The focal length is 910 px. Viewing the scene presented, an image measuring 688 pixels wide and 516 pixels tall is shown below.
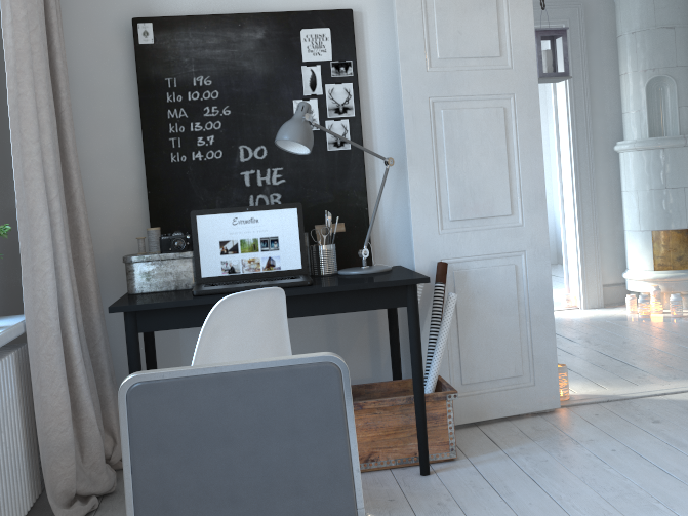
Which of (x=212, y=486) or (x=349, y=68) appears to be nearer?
(x=212, y=486)

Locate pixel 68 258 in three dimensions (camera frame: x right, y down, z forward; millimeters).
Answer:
(-1029, -1, 3482)

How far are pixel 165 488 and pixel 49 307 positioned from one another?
165 centimetres

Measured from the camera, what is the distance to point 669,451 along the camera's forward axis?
3.48 metres

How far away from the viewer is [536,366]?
4.17 meters

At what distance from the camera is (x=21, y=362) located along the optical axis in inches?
127

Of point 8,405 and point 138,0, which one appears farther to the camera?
point 138,0

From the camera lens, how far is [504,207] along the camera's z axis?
4089 mm

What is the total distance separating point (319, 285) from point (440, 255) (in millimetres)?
805

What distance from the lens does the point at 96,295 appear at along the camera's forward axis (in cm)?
371

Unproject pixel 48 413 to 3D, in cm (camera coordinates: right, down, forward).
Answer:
(-102, 54, 324)

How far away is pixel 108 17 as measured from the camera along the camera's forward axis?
3.96 metres

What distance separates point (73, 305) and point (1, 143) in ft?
2.84

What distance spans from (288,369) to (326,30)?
8.51ft

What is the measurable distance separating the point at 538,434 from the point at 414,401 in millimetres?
734

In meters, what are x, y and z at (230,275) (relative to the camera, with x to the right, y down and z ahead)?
(-0.45, 0.07, 3.70)

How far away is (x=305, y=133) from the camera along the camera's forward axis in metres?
3.54

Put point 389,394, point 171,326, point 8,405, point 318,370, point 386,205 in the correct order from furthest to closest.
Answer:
point 386,205, point 389,394, point 171,326, point 8,405, point 318,370

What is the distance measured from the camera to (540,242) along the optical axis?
163 inches

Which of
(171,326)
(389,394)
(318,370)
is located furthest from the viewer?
(389,394)

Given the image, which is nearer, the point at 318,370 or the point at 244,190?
the point at 318,370

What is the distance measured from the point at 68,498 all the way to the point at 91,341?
630mm

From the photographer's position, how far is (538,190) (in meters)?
4.13
